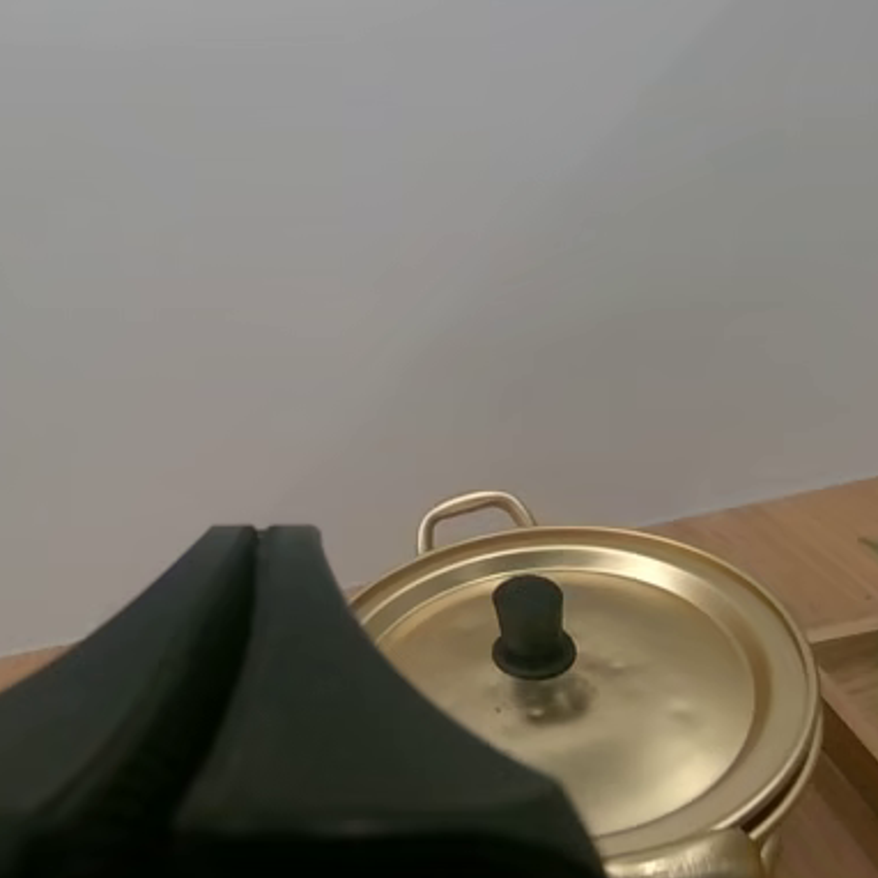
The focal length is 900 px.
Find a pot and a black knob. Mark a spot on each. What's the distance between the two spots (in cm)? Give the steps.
Pot: at (614, 658), depth: about 29.8 cm
Black knob: at (534, 647), depth: about 29.3 cm
Offset in the image plane: about 2.8 cm
Depth offset = 29.8 - 29.3 = 0.5 cm
Straight-line distance = sqrt(offset in the image plane^2 + depth offset^2) = sqrt(2.8^2 + 0.5^2) = 2.8 cm
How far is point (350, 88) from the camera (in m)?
0.446
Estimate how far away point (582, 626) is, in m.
0.318
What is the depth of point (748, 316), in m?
0.494
